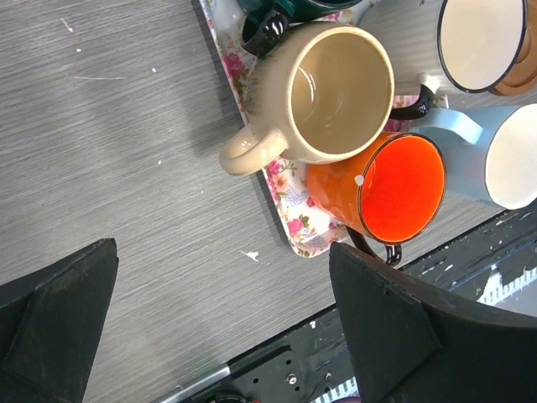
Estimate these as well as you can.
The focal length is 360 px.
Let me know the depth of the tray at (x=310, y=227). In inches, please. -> 14.4 inches
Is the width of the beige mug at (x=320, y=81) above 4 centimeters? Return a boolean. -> true
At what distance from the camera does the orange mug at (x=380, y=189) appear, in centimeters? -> 29.1 centimeters
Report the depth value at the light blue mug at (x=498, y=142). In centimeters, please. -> 26.8 centimeters
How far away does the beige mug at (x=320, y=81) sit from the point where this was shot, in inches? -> 11.6 inches
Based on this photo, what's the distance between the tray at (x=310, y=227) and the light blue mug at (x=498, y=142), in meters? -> 0.169 meters
